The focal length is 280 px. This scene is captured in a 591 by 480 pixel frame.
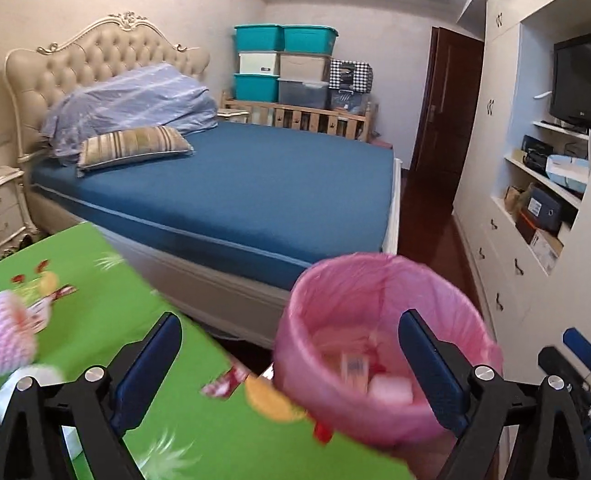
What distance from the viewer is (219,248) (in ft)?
2.534

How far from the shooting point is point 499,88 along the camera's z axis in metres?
1.470

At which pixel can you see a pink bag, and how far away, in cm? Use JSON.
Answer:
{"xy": [386, 298], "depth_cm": 39.3}

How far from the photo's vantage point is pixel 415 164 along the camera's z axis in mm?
3397

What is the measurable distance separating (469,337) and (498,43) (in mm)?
2443

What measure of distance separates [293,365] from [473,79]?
3.850m

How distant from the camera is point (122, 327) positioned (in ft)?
0.811

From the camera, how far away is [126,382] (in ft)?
0.207

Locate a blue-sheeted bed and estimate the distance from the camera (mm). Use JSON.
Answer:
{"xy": [244, 193], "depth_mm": 902}

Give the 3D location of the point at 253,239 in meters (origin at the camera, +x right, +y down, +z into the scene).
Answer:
(-0.107, -0.001, 0.729)

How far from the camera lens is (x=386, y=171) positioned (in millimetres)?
1376

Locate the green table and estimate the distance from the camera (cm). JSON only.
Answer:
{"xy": [244, 454], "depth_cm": 16.4}

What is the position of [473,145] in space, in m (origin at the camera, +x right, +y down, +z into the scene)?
(1.614, -0.852, 2.100)

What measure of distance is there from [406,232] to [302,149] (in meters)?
1.144

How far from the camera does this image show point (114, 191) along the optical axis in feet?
2.879

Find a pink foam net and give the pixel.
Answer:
[3,340]

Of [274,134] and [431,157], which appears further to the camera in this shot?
[431,157]

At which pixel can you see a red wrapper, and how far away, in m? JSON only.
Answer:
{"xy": [228, 383], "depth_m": 0.219}

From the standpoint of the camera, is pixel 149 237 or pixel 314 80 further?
pixel 314 80

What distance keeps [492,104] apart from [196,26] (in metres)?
2.867

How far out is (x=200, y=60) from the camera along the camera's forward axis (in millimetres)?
2325

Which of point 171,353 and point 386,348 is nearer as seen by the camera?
point 171,353
